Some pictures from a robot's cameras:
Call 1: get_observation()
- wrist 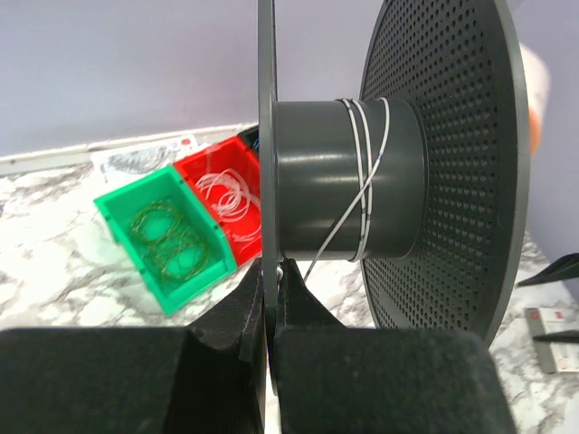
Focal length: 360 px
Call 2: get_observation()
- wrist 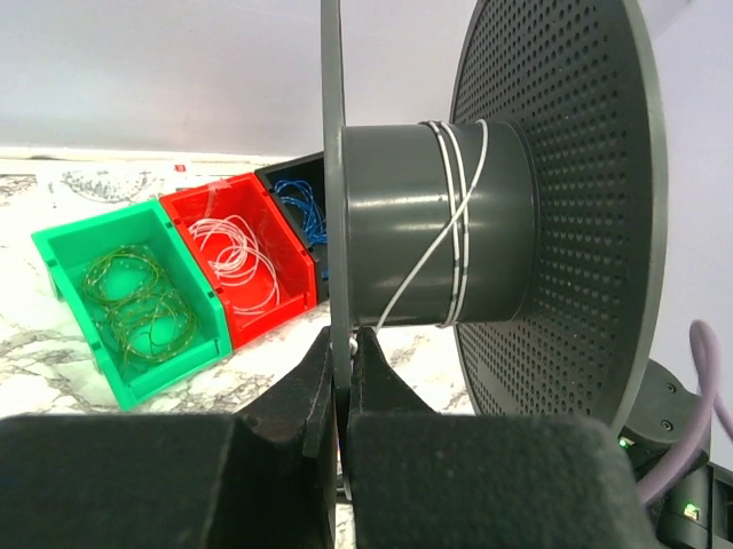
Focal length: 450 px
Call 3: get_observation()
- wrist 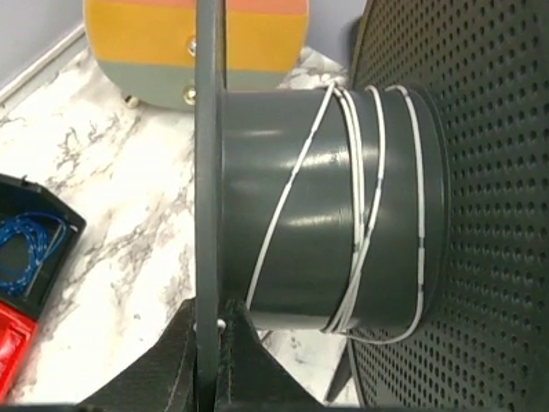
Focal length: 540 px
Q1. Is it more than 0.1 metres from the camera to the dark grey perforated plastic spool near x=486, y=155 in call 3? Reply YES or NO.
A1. YES

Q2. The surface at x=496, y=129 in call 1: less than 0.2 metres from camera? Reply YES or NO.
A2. YES

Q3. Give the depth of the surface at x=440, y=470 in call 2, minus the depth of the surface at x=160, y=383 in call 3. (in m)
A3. -0.054 metres

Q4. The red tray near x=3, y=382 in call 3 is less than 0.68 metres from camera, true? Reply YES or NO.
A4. YES

